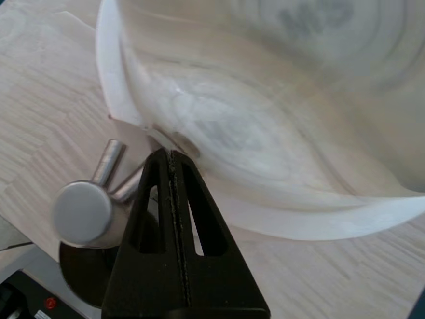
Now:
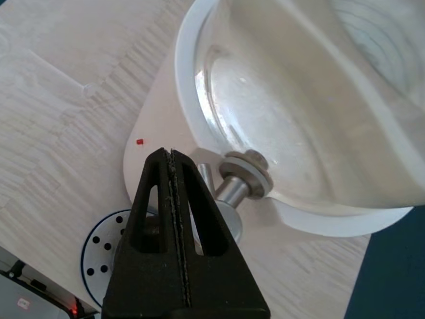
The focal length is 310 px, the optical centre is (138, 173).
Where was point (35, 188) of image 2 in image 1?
[41, 165]
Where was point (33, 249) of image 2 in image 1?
[36, 225]
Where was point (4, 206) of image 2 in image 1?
[13, 182]
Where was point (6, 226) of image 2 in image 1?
[14, 201]
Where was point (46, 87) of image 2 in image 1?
[55, 62]
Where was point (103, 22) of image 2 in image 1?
out of view
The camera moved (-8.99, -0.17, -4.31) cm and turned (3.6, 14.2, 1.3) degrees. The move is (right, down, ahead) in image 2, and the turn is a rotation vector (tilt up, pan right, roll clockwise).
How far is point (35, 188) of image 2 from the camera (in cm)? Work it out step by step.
Match in image 1: (41, 165)
Lens distortion: small
Corrected for the turn = (41, 165) rotated by (-3.6, -14.2, -1.3) degrees = (-53, 188)
Disparity in x = -53 - 35 = -88 px
Pixels from centre = -53 - 138 = -191 px
Depth = (focal length * move right - pixels from centre * move ahead) / disparity = (310 * (-8.99) - (-191) * (-4.31)) / (-88) = (-2786.9 - 823.21) / (-88) = -3610.11 / (-88) = 41.0 cm
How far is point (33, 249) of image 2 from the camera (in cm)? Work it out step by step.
Match in image 1: (36, 225)
Lens distortion: small
Corrected for the turn = (36, 225) rotated by (-3.6, -14.2, -1.3) degrees = (-59, 257)
Disparity in x = -59 - 33 = -92 px
Pixels from centre = -59 - 138 = -197 px
Depth = (focal length * move right - pixels from centre * move ahead) / disparity = (310 * (-8.99) - (-197) * (-4.31)) / (-92) = (-2786.9 - 849.07) / (-92) = -3635.97 / (-92) = 39.5 cm
